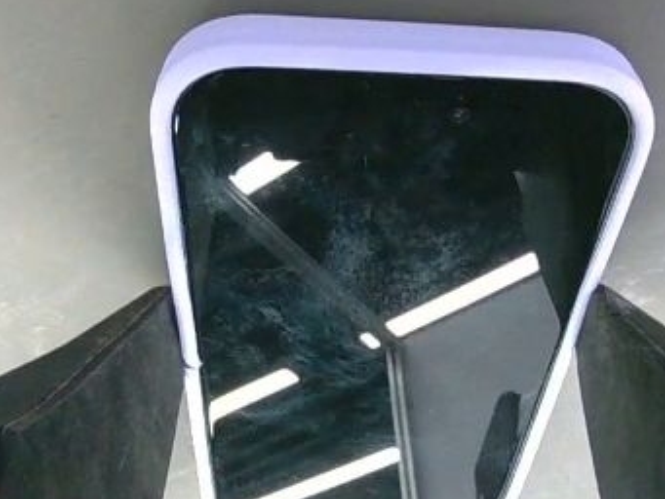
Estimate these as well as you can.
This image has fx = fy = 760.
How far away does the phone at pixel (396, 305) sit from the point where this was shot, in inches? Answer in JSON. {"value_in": 5.5}
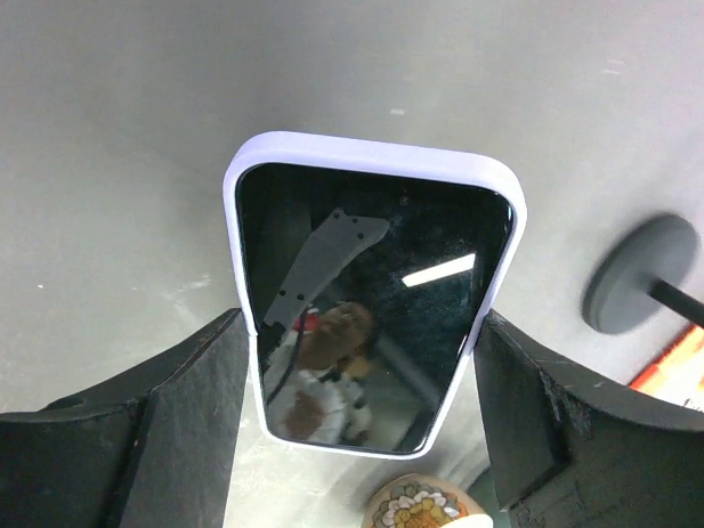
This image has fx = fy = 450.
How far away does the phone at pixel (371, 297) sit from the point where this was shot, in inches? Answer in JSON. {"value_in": 5.2}
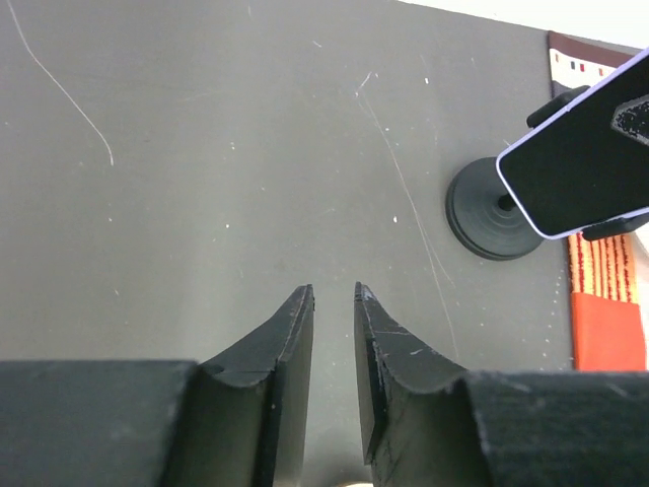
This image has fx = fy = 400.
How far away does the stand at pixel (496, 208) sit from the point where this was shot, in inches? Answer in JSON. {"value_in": 16.5}
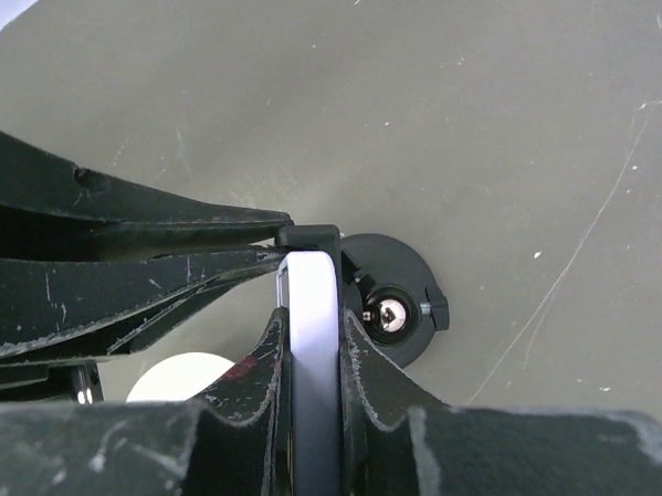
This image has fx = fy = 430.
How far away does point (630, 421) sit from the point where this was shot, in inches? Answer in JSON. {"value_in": 1.3}
